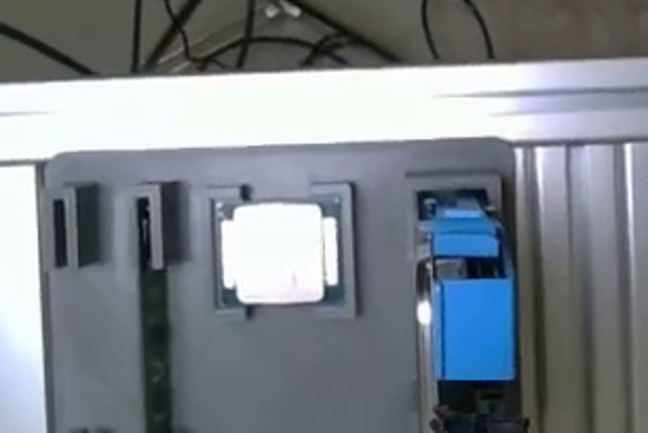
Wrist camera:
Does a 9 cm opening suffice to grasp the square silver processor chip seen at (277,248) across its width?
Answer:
yep
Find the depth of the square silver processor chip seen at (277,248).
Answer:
35.2 cm
